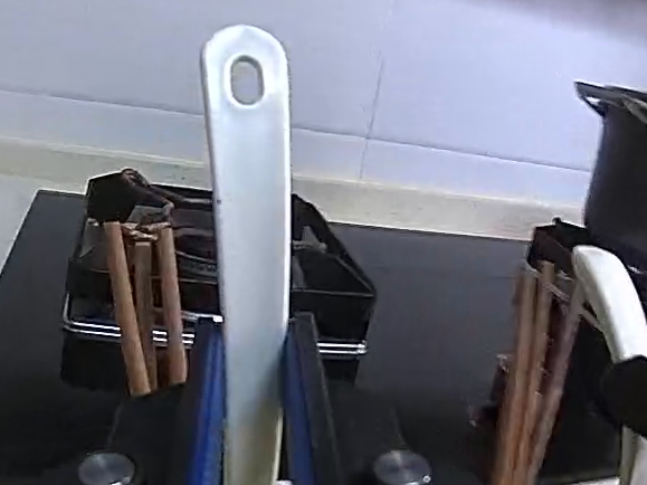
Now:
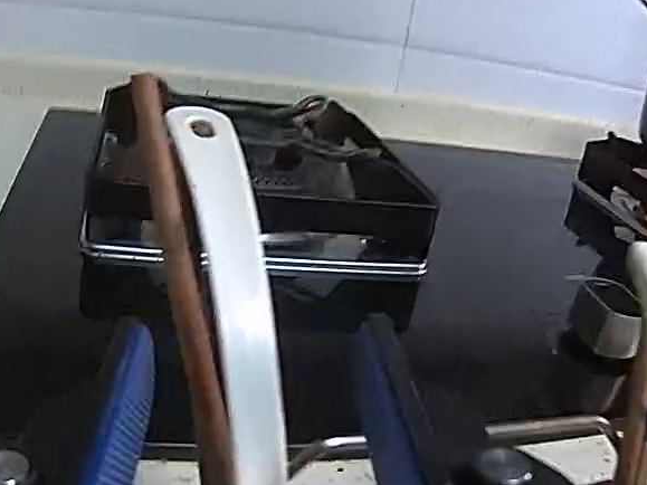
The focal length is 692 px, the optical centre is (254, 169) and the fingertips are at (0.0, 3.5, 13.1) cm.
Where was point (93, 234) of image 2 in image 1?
[74, 313]
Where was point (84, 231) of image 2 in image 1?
[66, 310]
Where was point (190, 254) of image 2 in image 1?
[141, 336]
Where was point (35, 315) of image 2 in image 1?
[24, 380]
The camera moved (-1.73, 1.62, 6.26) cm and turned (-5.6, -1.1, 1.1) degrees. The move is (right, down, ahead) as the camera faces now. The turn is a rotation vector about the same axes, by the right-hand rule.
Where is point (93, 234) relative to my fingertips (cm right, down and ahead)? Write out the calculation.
Same point in image 1: (74, 313)
Lens distortion: too large to triangulate
Depth by eye ≈ 38.1 cm
Right of the camera ≈ -9.1 cm
Down from the camera ≈ 3.7 cm
From the fingertips = (right, down, depth) - fingertips = (-9.1, 3.7, 38.1) - (0.0, 3.5, 13.1) = (-9.1, 0.2, 25.0) cm
Between the fingers? no
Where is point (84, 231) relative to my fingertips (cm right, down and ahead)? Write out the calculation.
Same point in image 1: (66, 310)
Lens distortion: too large to triangulate
Depth by eye ≈ 37.8 cm
Right of the camera ≈ -9.5 cm
Down from the camera ≈ 3.5 cm
From the fingertips = (right, down, depth) - fingertips = (-9.5, 3.5, 37.8) - (0.0, 3.5, 13.1) = (-9.5, 0.0, 24.7) cm
Between the fingers? no
